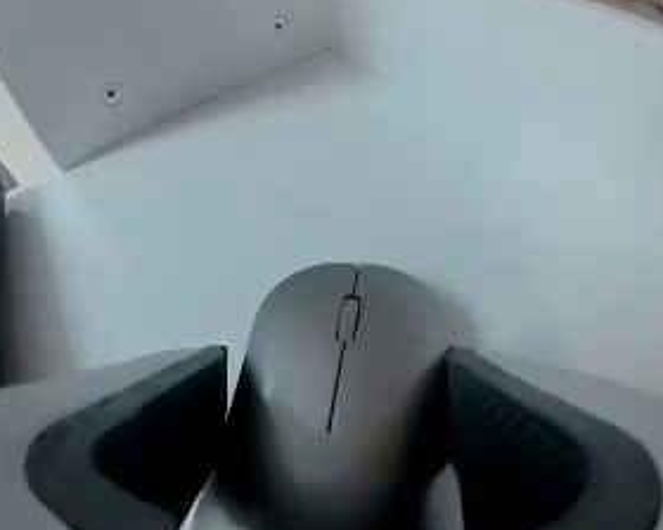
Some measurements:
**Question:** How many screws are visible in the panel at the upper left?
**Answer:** There are two screws visible in the panel.

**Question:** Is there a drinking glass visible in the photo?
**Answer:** No, there is not.

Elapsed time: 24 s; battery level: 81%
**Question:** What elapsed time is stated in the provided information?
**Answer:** 24 s

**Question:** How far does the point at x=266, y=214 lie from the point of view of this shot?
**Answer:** 6.6 inches

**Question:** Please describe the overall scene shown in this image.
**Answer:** A grey computer mouse rests on a pale, smooth surface, with the dark-padded jaws of a gripper on either side of it. A pale upright panel stands in the upper left, and another pale surface lies behind.

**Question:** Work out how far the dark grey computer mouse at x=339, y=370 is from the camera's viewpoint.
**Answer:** 3.6 inches

